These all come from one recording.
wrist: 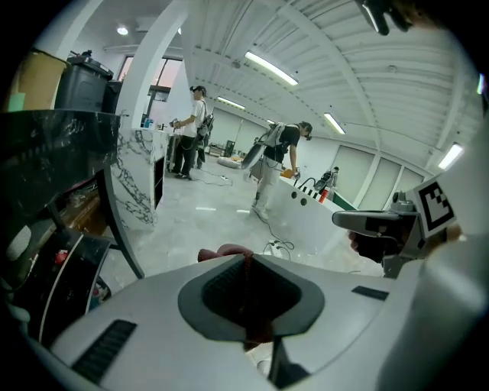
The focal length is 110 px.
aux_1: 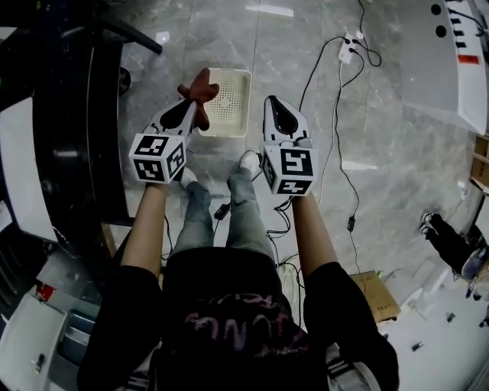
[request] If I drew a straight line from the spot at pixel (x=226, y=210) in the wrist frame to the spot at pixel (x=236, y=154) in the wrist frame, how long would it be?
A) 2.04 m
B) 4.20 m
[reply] B)
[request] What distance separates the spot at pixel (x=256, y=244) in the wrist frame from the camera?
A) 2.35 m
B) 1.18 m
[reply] B)
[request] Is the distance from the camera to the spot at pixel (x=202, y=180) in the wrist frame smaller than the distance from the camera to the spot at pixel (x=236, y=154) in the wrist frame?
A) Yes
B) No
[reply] A)
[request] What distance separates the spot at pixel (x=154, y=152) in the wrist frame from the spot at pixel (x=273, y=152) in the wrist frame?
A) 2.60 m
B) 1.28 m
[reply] B)
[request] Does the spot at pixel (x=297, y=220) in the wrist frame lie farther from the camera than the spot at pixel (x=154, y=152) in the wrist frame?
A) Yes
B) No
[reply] A)
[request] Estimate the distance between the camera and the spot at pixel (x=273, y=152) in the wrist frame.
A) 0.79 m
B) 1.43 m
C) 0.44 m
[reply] B)
